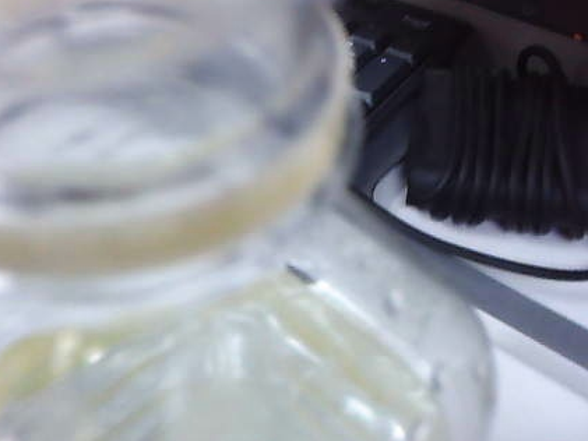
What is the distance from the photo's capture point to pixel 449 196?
0.760 ft

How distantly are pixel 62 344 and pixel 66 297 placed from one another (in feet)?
0.07

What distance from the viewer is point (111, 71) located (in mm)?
314

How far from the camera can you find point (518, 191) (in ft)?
0.74

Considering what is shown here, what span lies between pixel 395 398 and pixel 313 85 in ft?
0.48

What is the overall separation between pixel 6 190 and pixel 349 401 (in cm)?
16.5

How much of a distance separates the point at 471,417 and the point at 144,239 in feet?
0.46

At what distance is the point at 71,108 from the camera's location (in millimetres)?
300

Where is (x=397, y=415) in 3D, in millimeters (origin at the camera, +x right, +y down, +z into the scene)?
(33, 62, 199)

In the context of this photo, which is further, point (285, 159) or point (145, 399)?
point (285, 159)

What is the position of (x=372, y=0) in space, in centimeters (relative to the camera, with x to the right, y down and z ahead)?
(3.9, -11.0, 32.5)

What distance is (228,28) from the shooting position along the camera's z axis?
32.9 centimetres

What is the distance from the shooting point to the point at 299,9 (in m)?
0.33

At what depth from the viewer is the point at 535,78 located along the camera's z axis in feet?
0.82

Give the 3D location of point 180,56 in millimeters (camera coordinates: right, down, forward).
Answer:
(-56, -81, 320)

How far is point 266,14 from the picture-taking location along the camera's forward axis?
0.33m

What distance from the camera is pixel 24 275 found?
0.792ft

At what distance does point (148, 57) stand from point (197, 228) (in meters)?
0.11

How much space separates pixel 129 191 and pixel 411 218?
0.386 ft

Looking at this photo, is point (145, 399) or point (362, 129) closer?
point (145, 399)

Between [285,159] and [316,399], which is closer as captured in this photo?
[316,399]
